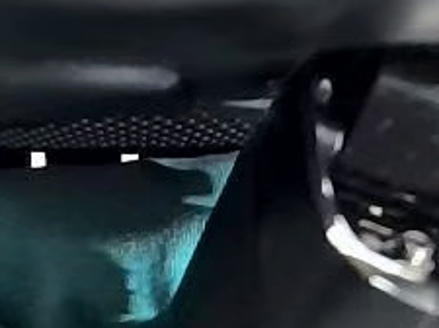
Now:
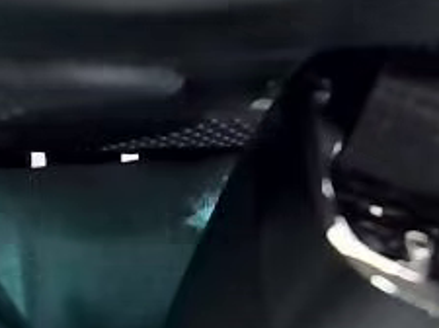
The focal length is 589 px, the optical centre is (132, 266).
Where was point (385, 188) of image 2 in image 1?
on the gripper
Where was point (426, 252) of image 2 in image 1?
on the gripper
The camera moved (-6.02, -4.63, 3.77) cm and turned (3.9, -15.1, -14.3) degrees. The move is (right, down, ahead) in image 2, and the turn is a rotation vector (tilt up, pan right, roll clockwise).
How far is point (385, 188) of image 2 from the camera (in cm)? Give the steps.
In image 1: it moves with the camera, so can't triangulate
Depth ~ 6.2 cm
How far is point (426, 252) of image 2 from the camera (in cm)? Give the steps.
In image 1: it moves with the camera, so can't triangulate
Depth ~ 5.9 cm
